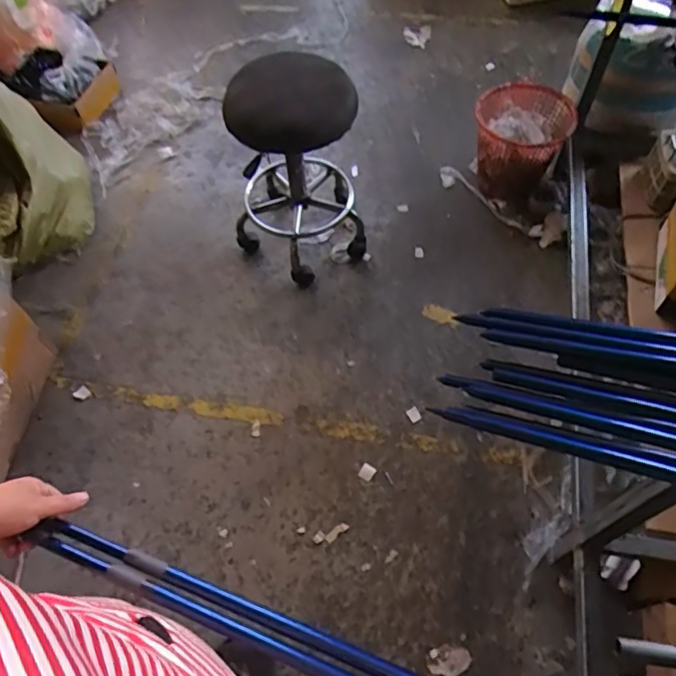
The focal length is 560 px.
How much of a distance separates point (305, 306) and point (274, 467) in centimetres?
43.9

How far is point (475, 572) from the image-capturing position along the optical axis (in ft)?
3.89

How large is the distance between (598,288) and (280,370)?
0.91 meters

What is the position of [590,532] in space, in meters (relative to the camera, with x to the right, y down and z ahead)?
(0.448, 0.345, 0.997)

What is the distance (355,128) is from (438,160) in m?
0.31

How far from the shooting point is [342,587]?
117.9 cm

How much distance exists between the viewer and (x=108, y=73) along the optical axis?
1708mm

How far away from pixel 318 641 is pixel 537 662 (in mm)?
852

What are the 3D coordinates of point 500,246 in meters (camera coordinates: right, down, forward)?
(0.467, -0.263, 1.620)

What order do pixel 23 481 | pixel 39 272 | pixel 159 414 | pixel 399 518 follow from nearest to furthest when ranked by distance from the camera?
pixel 23 481 → pixel 399 518 → pixel 159 414 → pixel 39 272

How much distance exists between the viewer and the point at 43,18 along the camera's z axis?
1709 millimetres

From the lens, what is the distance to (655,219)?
59.00 inches

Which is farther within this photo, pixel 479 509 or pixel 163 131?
pixel 163 131

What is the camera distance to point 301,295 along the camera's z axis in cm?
157.5

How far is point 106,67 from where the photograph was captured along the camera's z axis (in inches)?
66.52

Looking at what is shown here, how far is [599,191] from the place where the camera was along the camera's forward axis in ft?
5.51

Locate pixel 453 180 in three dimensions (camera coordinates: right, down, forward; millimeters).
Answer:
(356, -484, 1735)

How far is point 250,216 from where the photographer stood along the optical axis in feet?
4.91

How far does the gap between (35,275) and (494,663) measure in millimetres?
1470

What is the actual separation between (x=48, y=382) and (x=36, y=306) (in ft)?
0.88

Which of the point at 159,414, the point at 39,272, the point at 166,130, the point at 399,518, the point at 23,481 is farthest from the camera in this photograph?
the point at 166,130

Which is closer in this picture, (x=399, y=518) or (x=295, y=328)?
(x=399, y=518)

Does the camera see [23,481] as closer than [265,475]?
Yes
